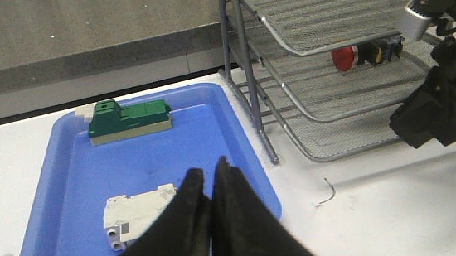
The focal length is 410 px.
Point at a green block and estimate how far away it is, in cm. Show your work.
Location: (114, 122)
Edges: (90, 125), (170, 107)
Size in pixels = √((170 − 90)² + (125 − 107)²) = 82 px
Real size ≈ 11.7 cm
Depth = focal length × real size ÷ size in pixels = 410 × 11.7 ÷ 82 = 58.5 cm
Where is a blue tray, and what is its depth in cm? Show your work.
Location: (66, 246)
Edges: (30, 213), (247, 141)
Size in pixels = √((247 − 30)² + (213 − 141)²) = 229 px
Real size ≈ 26.0 cm
Depth = focal length × real size ÷ size in pixels = 410 × 26.0 ÷ 229 = 46.6 cm
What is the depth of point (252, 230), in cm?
8.0
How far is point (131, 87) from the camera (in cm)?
72.9
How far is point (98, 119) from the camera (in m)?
0.58
